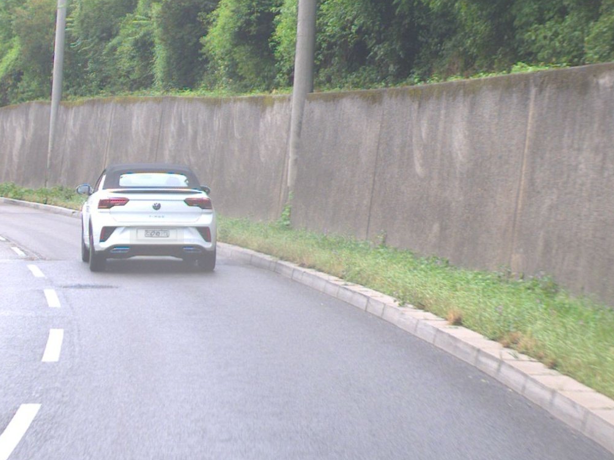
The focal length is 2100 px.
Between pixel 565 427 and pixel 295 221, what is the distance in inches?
961

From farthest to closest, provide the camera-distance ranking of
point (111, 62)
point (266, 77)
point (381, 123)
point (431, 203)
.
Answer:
point (111, 62), point (266, 77), point (381, 123), point (431, 203)

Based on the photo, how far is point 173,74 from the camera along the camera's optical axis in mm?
64962

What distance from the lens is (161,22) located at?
212 ft

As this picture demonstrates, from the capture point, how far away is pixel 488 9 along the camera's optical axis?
3082 cm

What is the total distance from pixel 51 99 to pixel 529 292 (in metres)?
57.5

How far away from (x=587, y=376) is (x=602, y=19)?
44.2 feet

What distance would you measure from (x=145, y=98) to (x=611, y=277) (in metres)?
41.1

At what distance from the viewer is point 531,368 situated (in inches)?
577

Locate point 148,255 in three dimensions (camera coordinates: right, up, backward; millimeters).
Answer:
(-2159, -339, -28655)

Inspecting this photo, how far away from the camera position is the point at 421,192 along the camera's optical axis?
1125 inches

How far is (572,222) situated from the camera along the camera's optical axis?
66.2 feet

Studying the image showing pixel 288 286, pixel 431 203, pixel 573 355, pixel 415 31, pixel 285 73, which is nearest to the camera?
pixel 573 355

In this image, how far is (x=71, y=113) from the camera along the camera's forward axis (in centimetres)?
7077

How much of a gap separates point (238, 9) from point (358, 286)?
82.1ft

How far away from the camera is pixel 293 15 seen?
1800 inches

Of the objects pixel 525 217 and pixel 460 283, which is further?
pixel 525 217

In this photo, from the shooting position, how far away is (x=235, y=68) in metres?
55.0

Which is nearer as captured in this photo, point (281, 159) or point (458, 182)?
point (458, 182)

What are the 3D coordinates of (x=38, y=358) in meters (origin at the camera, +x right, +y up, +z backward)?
(-2.13, -1.01, -16.68)

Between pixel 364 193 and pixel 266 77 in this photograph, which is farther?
pixel 266 77

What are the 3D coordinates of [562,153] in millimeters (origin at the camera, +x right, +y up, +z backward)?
(2570, 771, -21076)

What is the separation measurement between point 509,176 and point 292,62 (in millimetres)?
23325
